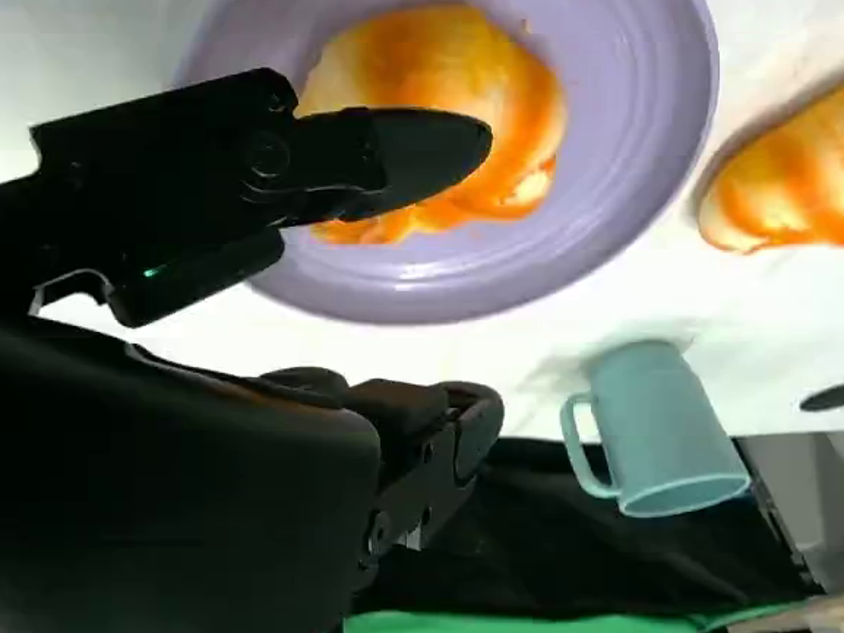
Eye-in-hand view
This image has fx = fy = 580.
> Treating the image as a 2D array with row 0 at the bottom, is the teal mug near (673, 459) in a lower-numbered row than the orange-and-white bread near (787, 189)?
Yes.
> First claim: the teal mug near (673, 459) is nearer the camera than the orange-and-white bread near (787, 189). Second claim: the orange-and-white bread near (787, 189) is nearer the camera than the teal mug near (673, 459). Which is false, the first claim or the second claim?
The first claim.
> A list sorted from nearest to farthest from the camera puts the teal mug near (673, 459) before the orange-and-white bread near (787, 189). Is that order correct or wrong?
Wrong.
